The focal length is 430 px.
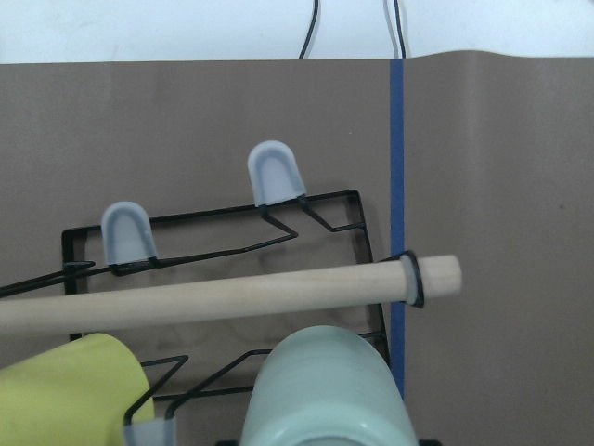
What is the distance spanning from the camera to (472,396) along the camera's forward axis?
0.306 m

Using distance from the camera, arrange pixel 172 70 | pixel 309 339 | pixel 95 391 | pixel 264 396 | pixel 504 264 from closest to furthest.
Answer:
pixel 264 396, pixel 309 339, pixel 95 391, pixel 504 264, pixel 172 70

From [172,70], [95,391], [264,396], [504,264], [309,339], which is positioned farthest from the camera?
[172,70]

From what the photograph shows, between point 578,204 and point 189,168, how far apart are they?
11.58 inches

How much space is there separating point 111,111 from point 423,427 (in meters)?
0.342

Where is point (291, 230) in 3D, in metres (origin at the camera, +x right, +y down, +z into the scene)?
(-0.004, 0.005, 0.327)

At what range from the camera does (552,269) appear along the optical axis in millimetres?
311

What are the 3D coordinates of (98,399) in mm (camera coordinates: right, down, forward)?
(-93, 81, 201)

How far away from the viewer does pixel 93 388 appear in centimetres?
20.3

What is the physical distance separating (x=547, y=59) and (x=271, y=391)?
32.8cm

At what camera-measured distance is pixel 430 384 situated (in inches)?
12.16

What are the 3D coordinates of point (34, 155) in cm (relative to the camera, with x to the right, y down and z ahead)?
(-21.5, -5.7, 35.3)

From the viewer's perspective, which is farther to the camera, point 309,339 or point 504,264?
point 504,264

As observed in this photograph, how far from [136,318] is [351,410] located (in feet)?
0.253

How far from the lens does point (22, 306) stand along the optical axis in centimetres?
15.1

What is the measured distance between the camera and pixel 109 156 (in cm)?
34.8

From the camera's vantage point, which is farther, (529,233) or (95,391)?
(529,233)

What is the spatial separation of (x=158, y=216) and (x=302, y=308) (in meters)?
0.224

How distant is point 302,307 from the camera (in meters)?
0.147

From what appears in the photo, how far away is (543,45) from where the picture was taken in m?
0.417

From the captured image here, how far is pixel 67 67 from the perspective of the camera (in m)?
0.360

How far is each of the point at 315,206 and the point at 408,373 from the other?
13.9cm

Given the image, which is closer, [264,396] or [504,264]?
[264,396]
